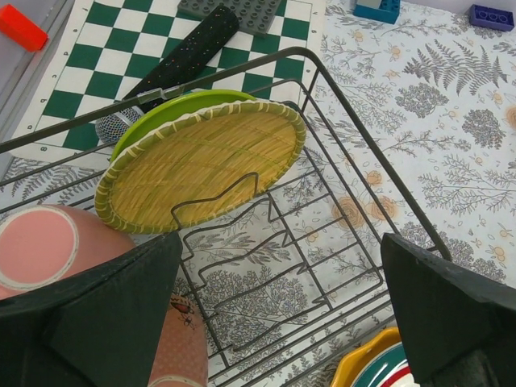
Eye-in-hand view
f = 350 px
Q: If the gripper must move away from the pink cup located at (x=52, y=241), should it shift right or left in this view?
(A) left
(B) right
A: (B) right
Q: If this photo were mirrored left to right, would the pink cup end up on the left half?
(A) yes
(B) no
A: (B) no
